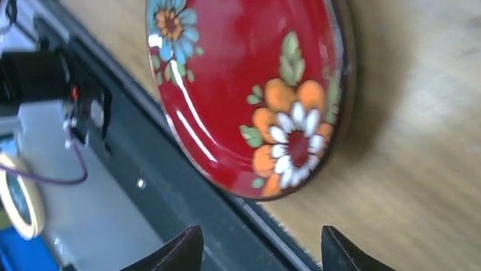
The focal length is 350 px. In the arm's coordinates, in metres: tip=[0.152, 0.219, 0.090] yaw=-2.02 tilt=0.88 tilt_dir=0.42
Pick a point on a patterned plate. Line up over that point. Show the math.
Patterned plate: pixel (251, 50)
Where the gripper would land: (354, 187)
Gap right in the picture ≈ -0.064 m
Gap up in the picture ≈ 0.077 m
Picture right, in the arm's axes = (cos(yaw), sin(yaw)) = (cos(-2.02), sin(-2.02)) = (-0.434, -0.901)
Picture up, in the arm's axes = (-sin(yaw), cos(yaw)) = (0.901, -0.434)
Move = gap right * picture right + gap up * picture up = -0.064 * (-0.434, -0.901) + 0.077 * (0.901, -0.434) = (0.097, 0.024) m
Target = tip + move = (0.152, 0.219) + (0.097, 0.024) = (0.249, 0.243) m
Distance to move = sqrt(0.097^2 + 0.024^2) = 0.100 m
Lined up before the move (within 0.02 m)? 0.100 >= 0.02, so no
